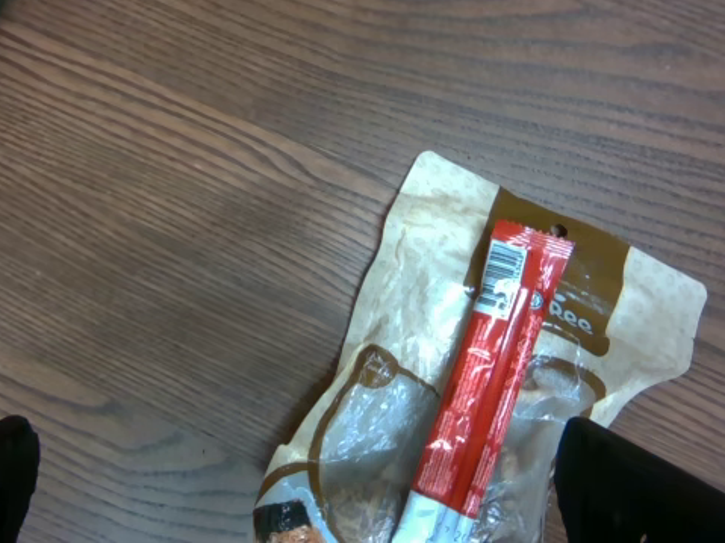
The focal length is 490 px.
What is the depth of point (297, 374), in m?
0.256
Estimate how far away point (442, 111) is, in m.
0.253
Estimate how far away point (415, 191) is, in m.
0.251
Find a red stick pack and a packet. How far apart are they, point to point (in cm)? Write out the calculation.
Red stick pack: at (528, 254), depth: about 21.4 cm
Packet: at (613, 347), depth: about 22.0 cm
Gap in the image plane: about 5.9 cm
Depth gap = 22.0 - 21.4 = 0.6 cm
Distance = sqrt(gap in the image plane^2 + depth gap^2) = sqrt(5.9^2 + 0.6^2) = 5.9 cm
